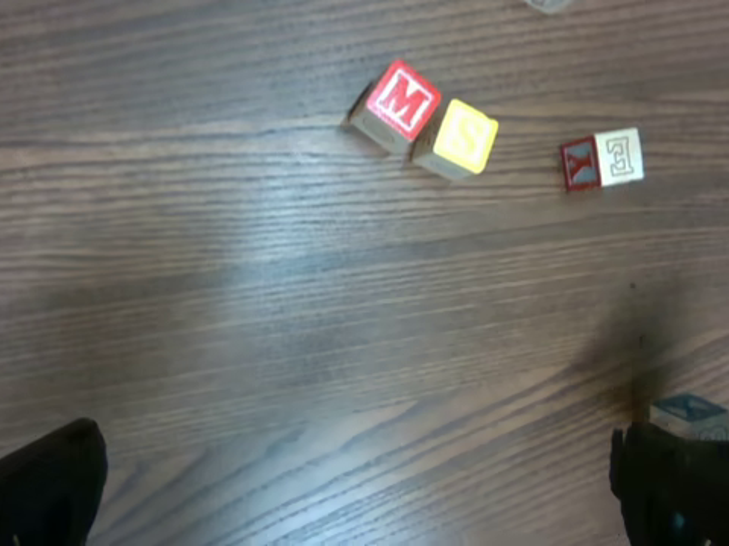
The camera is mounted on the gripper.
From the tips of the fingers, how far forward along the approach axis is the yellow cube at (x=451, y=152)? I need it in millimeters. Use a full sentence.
Ignoring sideways offset, the yellow cube at (x=451, y=152) is ahead of the fingertips along the gripper's axis by 181 millimeters.

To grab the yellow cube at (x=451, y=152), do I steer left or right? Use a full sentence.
With respect to the fingers, the yellow cube at (x=451, y=152) is located on the right.

